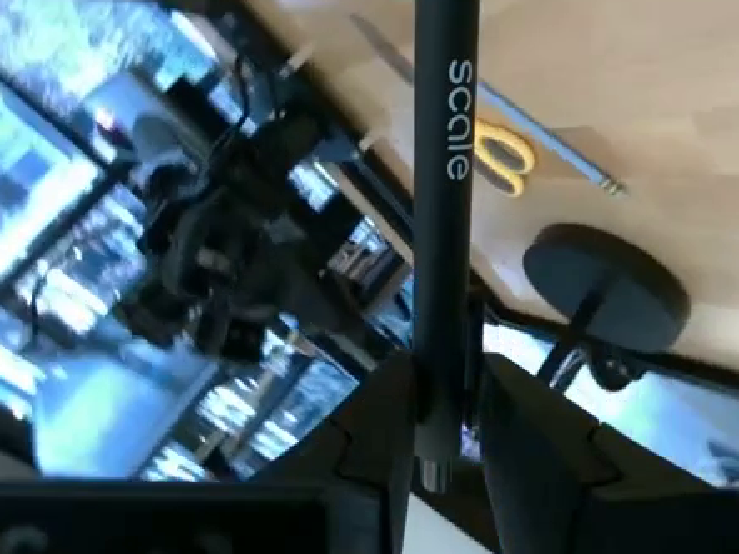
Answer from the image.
The distance from the camera to the spot at 629,141 minus the distance to the spot at 651,67 comes out to 5 cm.
In the real scene, the spot at 39,74 and the spot at 35,232 are separated by 78 cm, point to point.
The segment joining the black pen at 441,192 and the spot at 140,302 has a length of 41 cm.
Measured from the camera, the black pen at 441,192 is 9 cm away.
The distance between the camera and the spot at 169,135 comes out to 84 cm.
The estimated depth of the spot at 39,74 from the camera is 271 cm.
